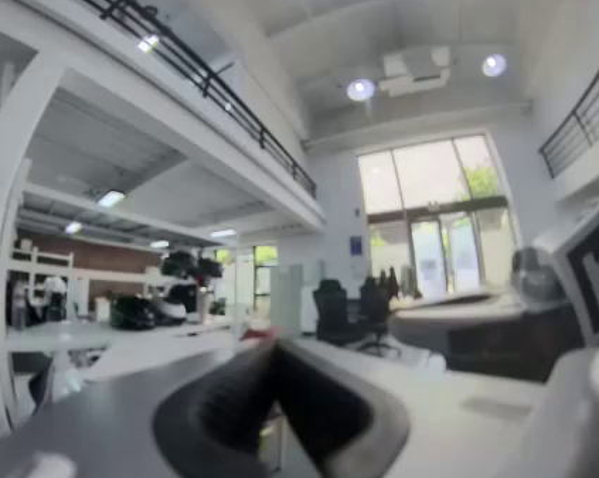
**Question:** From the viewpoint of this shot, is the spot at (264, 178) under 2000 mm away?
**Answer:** no

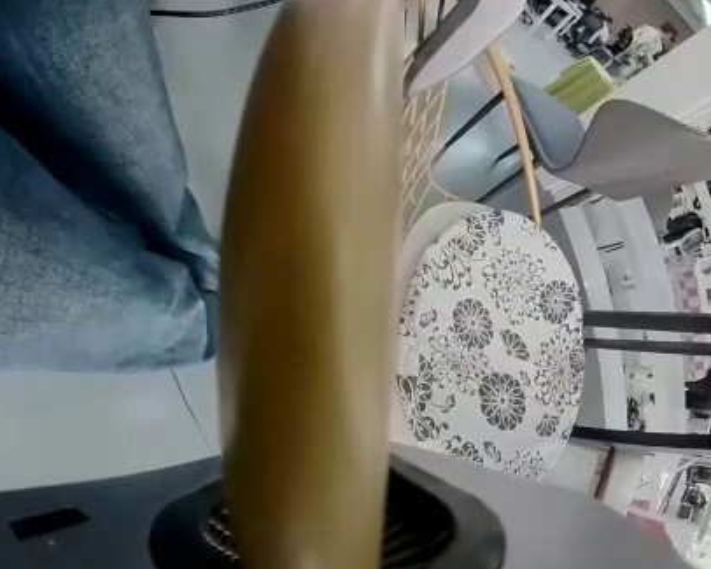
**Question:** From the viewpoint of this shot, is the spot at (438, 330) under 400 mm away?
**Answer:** yes

